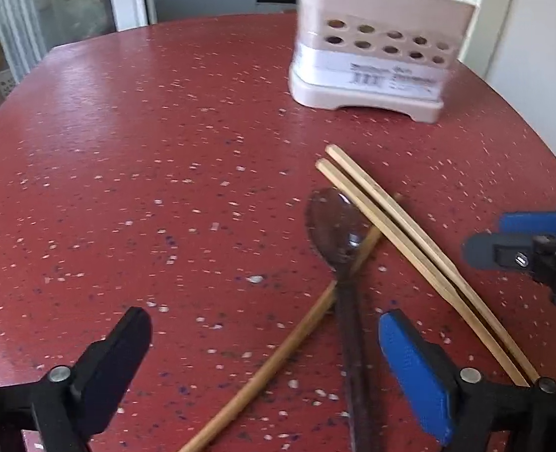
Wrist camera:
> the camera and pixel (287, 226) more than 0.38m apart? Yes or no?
no
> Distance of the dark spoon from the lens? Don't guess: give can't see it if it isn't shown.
about 0.146m
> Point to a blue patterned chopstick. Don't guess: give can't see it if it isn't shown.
can't see it
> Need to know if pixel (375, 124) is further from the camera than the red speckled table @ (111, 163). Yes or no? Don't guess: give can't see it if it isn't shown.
yes
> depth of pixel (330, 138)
about 0.233m
